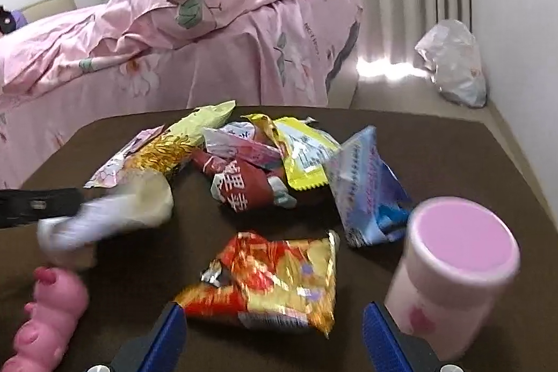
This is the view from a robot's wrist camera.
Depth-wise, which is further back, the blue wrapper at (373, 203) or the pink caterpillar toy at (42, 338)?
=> The blue wrapper
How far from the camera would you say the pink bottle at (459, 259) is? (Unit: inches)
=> 4.4 in
